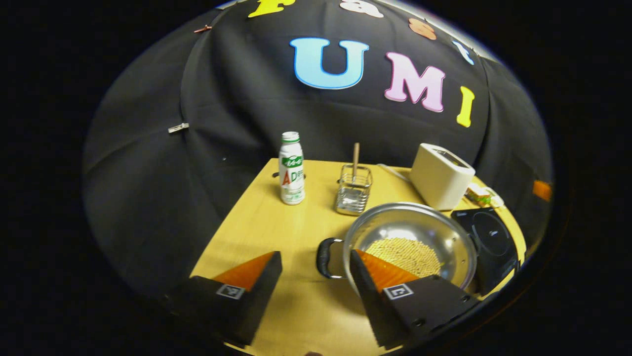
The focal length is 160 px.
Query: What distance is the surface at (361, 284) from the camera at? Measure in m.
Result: Roughly 0.090 m from the viewpoint.
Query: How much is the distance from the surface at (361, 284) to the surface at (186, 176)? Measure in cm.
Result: Somewhere around 67.4 cm.
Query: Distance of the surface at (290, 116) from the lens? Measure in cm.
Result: 59.0 cm, roughly.
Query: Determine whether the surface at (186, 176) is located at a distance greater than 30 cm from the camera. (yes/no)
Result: Yes
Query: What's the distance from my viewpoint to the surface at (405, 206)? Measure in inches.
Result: Close to 11.4 in.
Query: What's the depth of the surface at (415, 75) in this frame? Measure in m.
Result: About 0.454 m.
